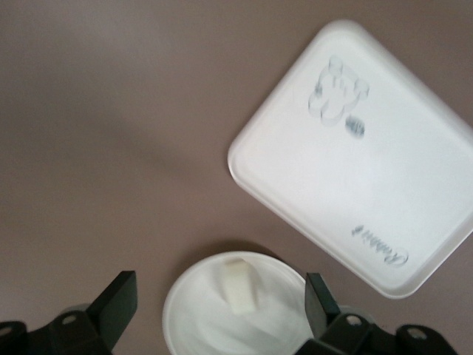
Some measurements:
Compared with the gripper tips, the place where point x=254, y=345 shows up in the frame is lower.
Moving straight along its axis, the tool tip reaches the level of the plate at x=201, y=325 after 20 cm.
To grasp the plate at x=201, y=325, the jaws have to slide left.
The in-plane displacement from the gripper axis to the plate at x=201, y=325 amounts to 4 cm left and 15 cm down.
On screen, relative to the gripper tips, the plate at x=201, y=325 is lower.
